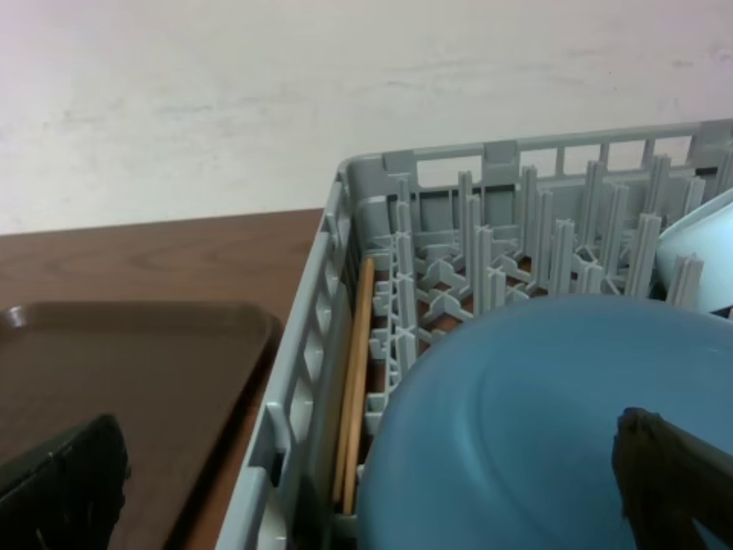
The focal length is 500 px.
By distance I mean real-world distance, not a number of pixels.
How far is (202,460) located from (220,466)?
0.48 inches

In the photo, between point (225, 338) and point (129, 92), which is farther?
point (129, 92)

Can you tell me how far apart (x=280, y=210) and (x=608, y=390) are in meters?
0.517

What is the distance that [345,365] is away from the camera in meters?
0.323

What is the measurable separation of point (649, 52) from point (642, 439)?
0.553m

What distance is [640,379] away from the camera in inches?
6.68

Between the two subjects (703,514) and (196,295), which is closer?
(703,514)

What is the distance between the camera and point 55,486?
76 millimetres

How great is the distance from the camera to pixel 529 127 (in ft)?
1.820

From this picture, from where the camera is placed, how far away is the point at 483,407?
0.168 metres

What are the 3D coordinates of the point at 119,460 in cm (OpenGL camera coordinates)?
(-4.8, -3.6, -9.5)

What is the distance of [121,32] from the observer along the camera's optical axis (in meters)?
0.536

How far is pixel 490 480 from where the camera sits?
148 mm

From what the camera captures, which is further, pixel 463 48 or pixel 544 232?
pixel 463 48

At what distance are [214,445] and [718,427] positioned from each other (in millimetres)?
264

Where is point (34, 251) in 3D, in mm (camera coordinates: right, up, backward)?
(-424, 30, -621)

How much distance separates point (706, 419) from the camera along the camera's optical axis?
153mm
